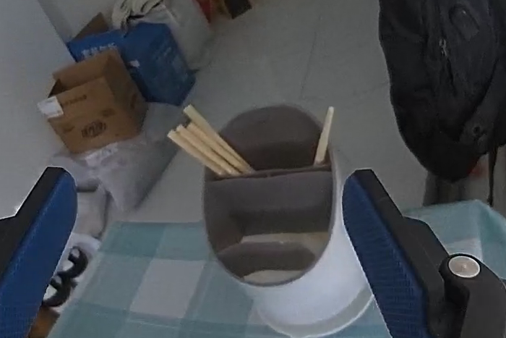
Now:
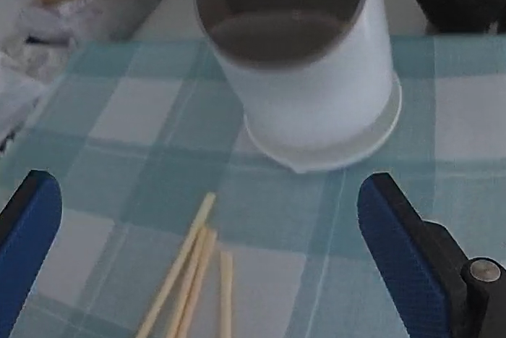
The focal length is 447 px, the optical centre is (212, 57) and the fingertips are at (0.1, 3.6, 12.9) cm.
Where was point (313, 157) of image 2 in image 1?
[308, 330]
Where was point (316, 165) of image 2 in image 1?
[311, 335]
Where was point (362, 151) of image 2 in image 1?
[347, 321]
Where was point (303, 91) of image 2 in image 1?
[296, 287]
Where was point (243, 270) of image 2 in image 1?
out of view
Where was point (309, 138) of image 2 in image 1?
[304, 317]
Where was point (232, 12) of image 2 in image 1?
[234, 236]
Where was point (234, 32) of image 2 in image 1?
[237, 252]
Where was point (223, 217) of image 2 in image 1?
out of view
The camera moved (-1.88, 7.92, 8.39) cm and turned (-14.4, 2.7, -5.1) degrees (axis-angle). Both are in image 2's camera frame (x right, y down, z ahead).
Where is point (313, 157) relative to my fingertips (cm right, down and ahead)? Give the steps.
Match in image 1: (308, 330)
Lens distortion: too large to triangulate
Depth by eye: about 27.6 cm
Right of the camera: about 6.4 cm
Down from the camera: about 6.4 cm
From the fingertips = (right, down, depth) - fingertips = (6.4, 6.4, 27.6) - (0.1, 3.6, 12.9) = (6.3, 2.8, 14.7) cm
If I closed now, would that point be between the fingertips? no
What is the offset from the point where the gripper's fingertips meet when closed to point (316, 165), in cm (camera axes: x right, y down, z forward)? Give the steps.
Match in image 1: (311, 335)
Lens distortion: too large to triangulate
Depth by eye: about 27.7 cm
Right of the camera: about 6.7 cm
Down from the camera: about 6.9 cm
From the fingertips = (right, down, depth) - fingertips = (6.7, 6.9, 27.7) - (0.1, 3.6, 12.9) = (6.6, 3.3, 14.8) cm
If I closed now, would that point be between the fingertips? no
